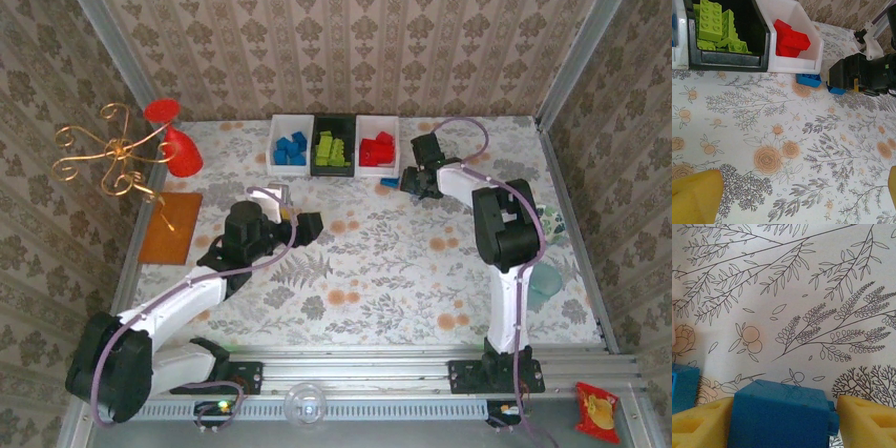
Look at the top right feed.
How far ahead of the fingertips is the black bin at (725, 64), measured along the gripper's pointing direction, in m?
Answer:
0.22 meters
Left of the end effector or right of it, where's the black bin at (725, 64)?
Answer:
Left
